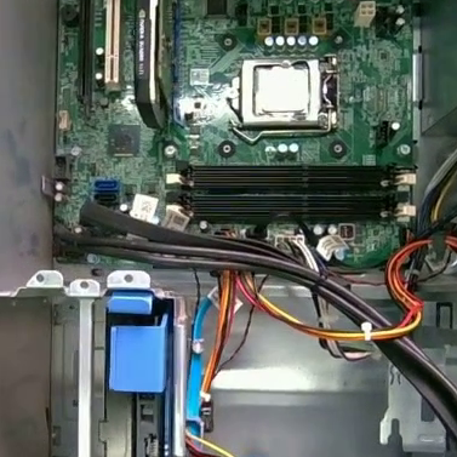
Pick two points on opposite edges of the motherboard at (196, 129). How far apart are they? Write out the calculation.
True size ≈ 24.2 cm
Endpoints: (57, 129), (412, 129)
Apparent size = 412 − 57 = 355 px
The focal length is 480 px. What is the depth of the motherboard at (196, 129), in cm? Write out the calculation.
Distance = focal length × true size ÷ apparent size = 480 × 24.2 ÷ 355 = 32.7 cm
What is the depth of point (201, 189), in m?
0.32
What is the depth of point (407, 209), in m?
0.30
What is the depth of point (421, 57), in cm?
32.4
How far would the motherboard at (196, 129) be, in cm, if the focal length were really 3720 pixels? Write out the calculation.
Distance = focal length × true size ÷ apparent size = 3720 × 24.2 ÷ 355 = 253.6 cm
